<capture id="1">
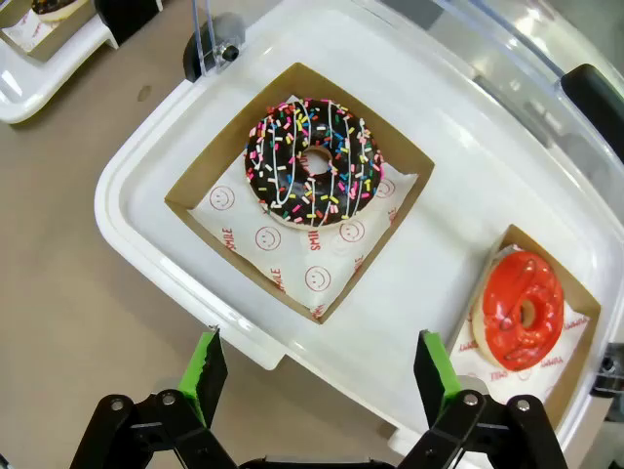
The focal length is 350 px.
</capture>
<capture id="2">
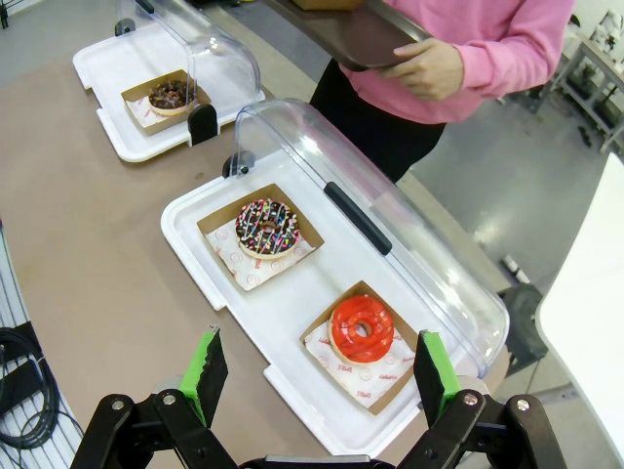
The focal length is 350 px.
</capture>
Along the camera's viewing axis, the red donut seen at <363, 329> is 18.9 inches out.
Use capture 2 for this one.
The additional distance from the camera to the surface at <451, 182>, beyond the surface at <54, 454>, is 66.5 inches.
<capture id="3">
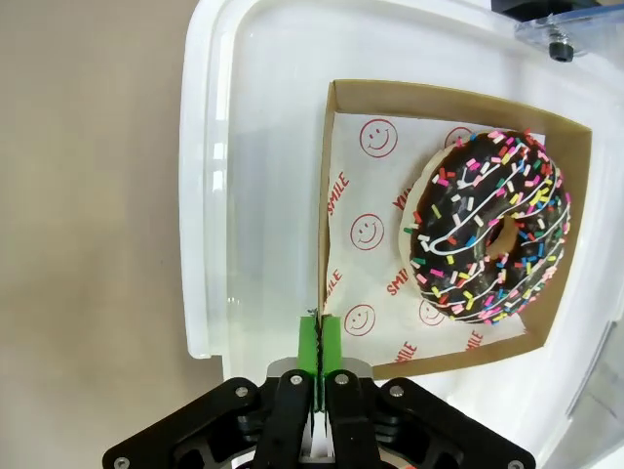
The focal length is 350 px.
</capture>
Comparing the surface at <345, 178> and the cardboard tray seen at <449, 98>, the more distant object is the surface at <345, 178>.
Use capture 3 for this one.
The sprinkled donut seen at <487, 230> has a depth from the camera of 5.3 inches.
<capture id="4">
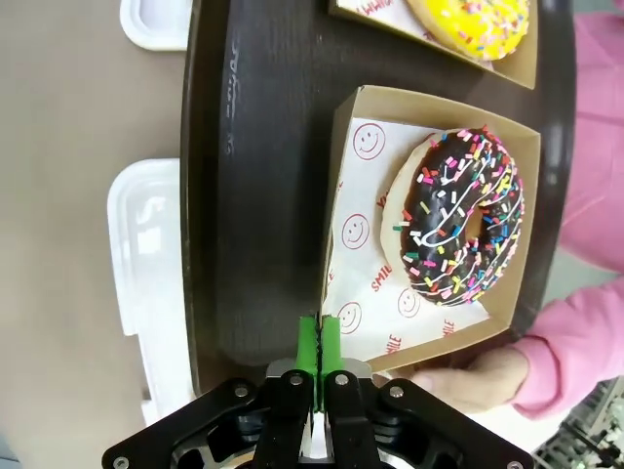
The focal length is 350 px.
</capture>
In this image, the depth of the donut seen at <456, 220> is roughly 6.4 inches.
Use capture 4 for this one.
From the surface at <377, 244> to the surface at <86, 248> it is 11.9 inches.
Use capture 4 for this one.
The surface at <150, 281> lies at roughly 13.6 inches from the camera.
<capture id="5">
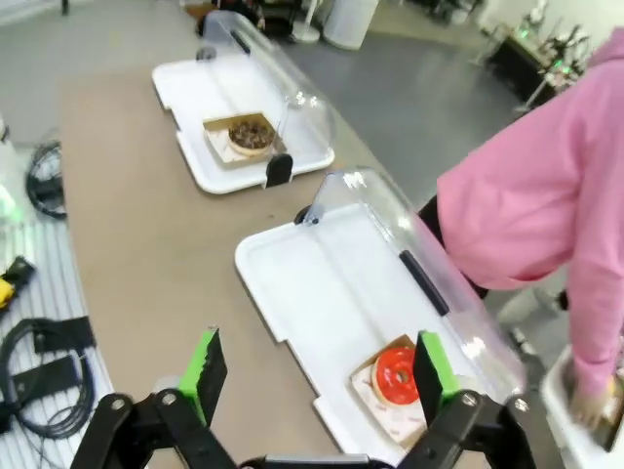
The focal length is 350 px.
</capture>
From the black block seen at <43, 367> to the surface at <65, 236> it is 11.8 inches.
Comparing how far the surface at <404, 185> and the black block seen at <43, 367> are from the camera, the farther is the surface at <404, 185>.
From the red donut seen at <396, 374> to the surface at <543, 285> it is 90.1 inches.
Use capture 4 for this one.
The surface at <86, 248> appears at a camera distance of 12.5 inches.
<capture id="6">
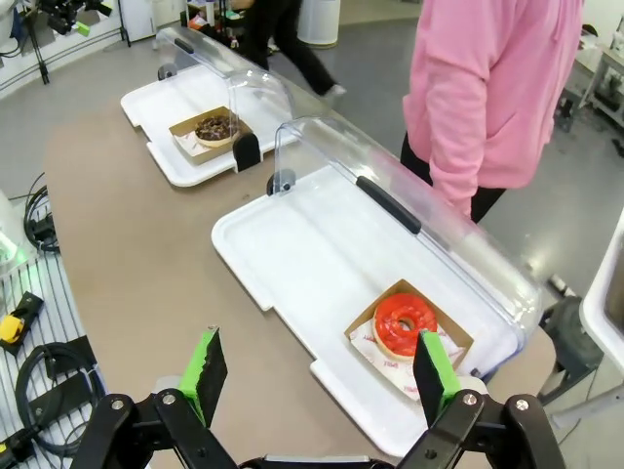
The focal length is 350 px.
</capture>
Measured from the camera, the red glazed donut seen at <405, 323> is 18.8 inches away.
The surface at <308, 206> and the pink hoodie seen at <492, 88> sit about 15.0 inches from each other.
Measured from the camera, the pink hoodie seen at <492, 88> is 19.4 inches away.
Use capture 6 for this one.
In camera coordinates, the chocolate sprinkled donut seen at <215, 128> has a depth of 28.0 inches.
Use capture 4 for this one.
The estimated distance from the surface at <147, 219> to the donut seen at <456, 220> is 11.3 inches.
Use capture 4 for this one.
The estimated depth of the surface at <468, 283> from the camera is 7.1 inches.
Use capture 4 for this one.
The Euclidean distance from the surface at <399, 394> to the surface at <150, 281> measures 12.4 inches.
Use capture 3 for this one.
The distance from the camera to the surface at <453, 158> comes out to 5.3 inches.
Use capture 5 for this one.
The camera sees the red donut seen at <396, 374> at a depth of 20.0 inches.
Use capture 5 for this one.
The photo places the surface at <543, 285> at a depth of 85.9 inches.
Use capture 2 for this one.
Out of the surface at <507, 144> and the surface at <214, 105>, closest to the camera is the surface at <214, 105>.
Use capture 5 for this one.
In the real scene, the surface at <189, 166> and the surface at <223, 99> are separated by 9.4 inches, point to point.
